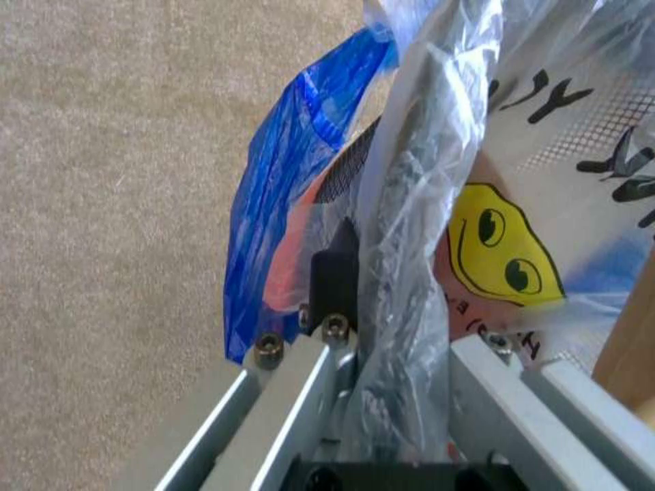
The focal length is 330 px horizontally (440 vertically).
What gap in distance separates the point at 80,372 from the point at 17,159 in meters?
0.18

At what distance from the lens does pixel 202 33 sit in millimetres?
496

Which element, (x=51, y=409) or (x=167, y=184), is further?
(x=167, y=184)

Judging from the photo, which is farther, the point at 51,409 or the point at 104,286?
the point at 104,286

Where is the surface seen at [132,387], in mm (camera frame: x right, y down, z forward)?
(-204, 112, 346)

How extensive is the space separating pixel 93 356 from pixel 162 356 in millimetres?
64

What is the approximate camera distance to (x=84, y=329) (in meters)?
0.34

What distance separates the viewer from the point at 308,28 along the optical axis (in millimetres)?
611

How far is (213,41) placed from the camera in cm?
50.2

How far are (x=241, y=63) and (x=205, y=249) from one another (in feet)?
0.78

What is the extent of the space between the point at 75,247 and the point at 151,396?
146mm

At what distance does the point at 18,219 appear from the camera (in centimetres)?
33.9

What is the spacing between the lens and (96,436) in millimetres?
323

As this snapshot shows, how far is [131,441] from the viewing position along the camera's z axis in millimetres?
334

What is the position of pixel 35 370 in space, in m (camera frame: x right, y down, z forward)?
(-0.279, 0.090, 0.315)

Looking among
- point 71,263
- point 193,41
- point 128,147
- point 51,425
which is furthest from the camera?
point 193,41

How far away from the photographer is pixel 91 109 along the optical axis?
39.8cm
